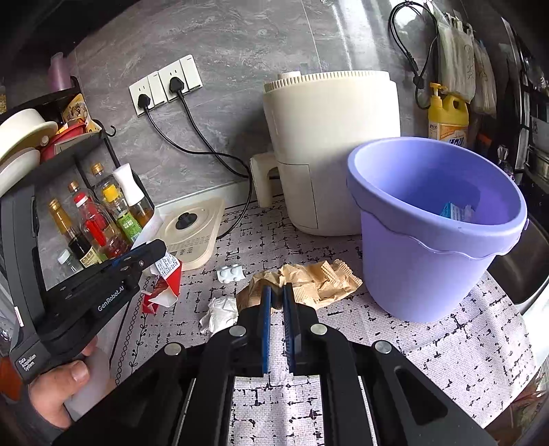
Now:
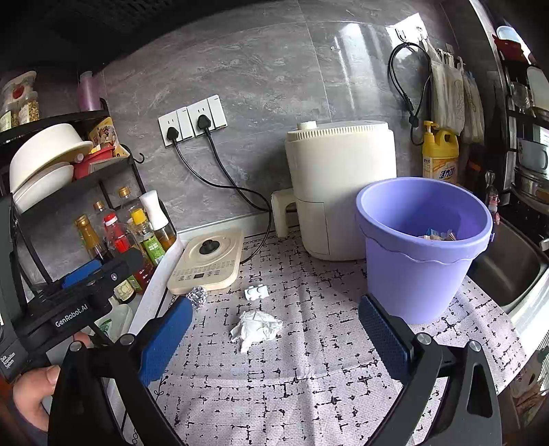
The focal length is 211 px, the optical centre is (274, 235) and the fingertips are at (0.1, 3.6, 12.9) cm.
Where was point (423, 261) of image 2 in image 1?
[443, 252]
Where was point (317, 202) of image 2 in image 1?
[301, 164]
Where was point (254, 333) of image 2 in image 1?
[224, 325]
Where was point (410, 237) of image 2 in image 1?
[422, 212]
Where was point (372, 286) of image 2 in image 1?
[368, 272]
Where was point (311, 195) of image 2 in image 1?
[293, 156]
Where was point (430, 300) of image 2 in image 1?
[442, 297]
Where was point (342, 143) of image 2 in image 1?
[330, 91]
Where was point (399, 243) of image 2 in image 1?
[406, 221]
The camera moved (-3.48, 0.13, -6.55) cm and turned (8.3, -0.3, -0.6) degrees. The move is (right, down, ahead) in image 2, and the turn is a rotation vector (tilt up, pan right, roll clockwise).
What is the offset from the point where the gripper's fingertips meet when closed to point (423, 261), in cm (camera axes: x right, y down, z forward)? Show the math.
In image 1: (443, 252)
Lens distortion: significant, but it mostly cancels in the depth
Without the rotation = (443, 252) rotated by (-8.3, 0.3, 0.6) degrees = (448, 285)
Parallax in x = 448 - 423 = 25 px
Pixels from centre = 448 - 274 = 174 px
Depth = (focal length * move right - pixels from centre * move ahead) / parallax = (211 * (-3.48) - 174 * (-6.55)) / 25 = (-734.28 - (-1139.7)) / 25 = 405.42 / 25 = 16.2 cm
Right of the camera ~ 14.0 cm
Down from the camera ~ 2.4 cm
From the fingertips = (right, down, depth) - fingertips = (14.0, 2.4, 16.2) - (0.1, 3.6, 12.9) = (13.9, -1.2, 3.3) cm
Between the fingers? no
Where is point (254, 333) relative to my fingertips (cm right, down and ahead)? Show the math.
In image 1: (224, 325)
Lens distortion: too large to triangulate
Depth ~ 29.6 cm
Right of the camera ~ -3.0 cm
Down from the camera ~ 14.9 cm
From the fingertips = (right, down, depth) - fingertips = (-3.0, 14.9, 29.6) - (0.1, 3.6, 12.9) = (-3.1, 11.3, 16.7) cm
Between the fingers? no
